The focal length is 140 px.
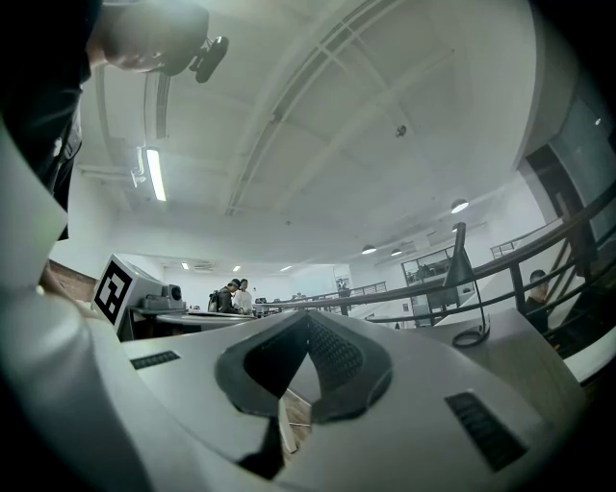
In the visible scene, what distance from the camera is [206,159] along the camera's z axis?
2.17m

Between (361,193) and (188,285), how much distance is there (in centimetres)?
892.5

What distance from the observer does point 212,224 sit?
3.63m

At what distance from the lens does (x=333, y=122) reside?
2106 millimetres

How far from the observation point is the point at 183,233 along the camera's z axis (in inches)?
127.52

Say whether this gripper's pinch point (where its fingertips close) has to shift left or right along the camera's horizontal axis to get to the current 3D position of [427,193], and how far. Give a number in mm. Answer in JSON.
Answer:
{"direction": "right", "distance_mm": 4128}

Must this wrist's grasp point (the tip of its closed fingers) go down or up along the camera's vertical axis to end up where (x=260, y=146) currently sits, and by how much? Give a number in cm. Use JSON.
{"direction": "up", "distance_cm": 163.3}

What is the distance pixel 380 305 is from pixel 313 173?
6630mm

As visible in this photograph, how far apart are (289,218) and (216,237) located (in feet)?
7.54

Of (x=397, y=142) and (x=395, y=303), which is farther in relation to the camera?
(x=395, y=303)

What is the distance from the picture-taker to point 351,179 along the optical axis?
352.8 cm

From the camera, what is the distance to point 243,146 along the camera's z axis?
6.771 feet

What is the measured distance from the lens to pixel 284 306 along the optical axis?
2286 millimetres

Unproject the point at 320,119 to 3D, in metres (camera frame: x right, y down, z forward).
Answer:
(0.184, -2.053, 2.026)

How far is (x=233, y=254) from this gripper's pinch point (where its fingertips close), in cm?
436.6

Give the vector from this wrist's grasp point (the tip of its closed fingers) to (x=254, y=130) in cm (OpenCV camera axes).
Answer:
(-82.7, -176.0, 172.8)

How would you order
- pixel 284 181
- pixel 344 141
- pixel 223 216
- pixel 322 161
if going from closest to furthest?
1. pixel 344 141
2. pixel 322 161
3. pixel 284 181
4. pixel 223 216

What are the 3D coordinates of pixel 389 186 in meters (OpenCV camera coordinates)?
(2.391, -1.630, 3.879)

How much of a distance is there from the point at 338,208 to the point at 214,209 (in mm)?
3687

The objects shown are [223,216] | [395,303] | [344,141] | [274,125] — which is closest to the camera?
[274,125]

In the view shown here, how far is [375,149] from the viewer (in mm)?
2705

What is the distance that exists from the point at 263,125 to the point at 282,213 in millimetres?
2838

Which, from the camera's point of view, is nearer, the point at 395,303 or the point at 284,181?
the point at 284,181

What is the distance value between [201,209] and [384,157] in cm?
480.5

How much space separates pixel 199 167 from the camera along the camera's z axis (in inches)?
89.72

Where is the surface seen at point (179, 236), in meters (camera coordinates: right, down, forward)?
(-3.506, -0.123, 3.180)

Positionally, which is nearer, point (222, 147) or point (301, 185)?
point (222, 147)
